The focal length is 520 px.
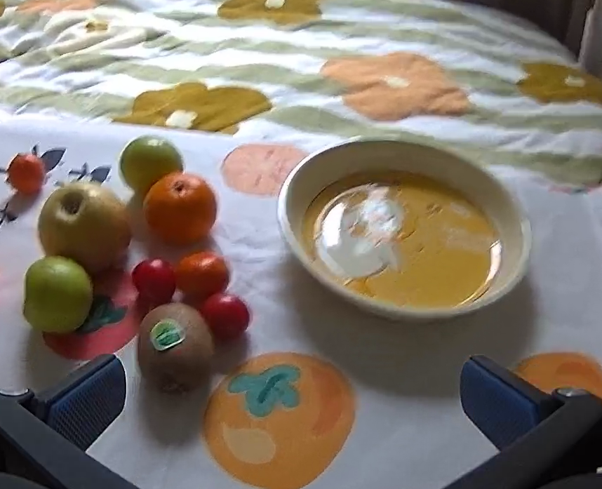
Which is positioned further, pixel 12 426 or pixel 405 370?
pixel 405 370

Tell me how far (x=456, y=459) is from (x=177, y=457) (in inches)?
6.69

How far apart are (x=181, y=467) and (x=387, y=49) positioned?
0.997 m

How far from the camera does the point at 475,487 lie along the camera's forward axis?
64mm

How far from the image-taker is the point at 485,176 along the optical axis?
440mm

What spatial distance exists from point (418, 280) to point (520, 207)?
113mm

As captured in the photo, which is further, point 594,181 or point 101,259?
point 594,181

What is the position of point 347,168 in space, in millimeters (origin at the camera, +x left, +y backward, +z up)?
(-42, -461, 68)

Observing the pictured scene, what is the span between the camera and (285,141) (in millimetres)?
814

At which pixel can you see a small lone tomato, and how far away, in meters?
[28, 171], 0.435 meters

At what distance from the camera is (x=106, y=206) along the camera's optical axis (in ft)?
1.193

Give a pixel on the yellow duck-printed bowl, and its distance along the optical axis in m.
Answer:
[510,213], 0.413 m

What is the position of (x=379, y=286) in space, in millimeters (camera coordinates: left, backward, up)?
(-58, -382, -31)

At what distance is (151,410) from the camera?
31.0cm

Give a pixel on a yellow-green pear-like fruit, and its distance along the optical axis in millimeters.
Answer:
(85, 224), 352 millimeters

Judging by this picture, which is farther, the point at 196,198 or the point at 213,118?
the point at 213,118

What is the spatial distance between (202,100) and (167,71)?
0.551ft

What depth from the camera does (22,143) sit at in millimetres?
504

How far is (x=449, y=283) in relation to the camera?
1.265 feet

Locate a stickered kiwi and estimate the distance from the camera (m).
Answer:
[175, 346], 0.303 m

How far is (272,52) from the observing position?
40.88 inches
